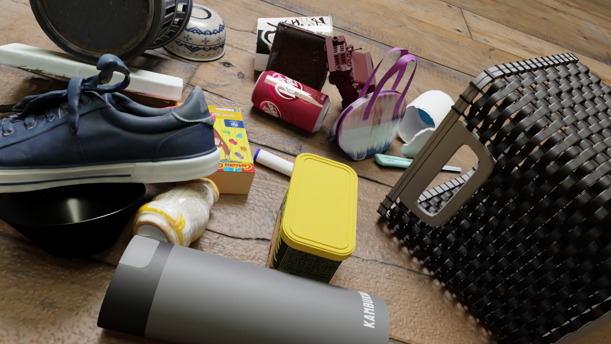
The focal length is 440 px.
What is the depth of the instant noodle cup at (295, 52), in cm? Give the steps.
Endpoints: (254, 55), (326, 55)
Actual size ≈ 12.5 cm
Size in pixels = 326 − 254 = 72 px
Depth = focal length × actual size ÷ size in pixels = 440 × 12.5 ÷ 72 = 76.4 cm
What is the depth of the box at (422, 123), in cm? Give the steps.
Endpoints: (446, 94), (401, 154)
Actual size ≈ 12.7 cm
Size in pixels = √((446 − 401)² + (154 − 94)²) = 75 px
Depth = focal length × actual size ÷ size in pixels = 440 × 12.7 ÷ 75 = 74.5 cm
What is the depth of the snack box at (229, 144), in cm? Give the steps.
Endpoints: (231, 107), (231, 194)
Actual size ≈ 11.2 cm
Size in pixels = 194 − 107 = 87 px
Depth = focal length × actual size ÷ size in pixels = 440 × 11.2 ÷ 87 = 56.6 cm
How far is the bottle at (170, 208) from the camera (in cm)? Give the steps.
Endpoints: (135, 213), (210, 213)
Actual size ≈ 7.9 cm
Size in pixels = 210 − 135 = 75 px
Depth = focal length × actual size ÷ size in pixels = 440 × 7.9 ÷ 75 = 46.3 cm
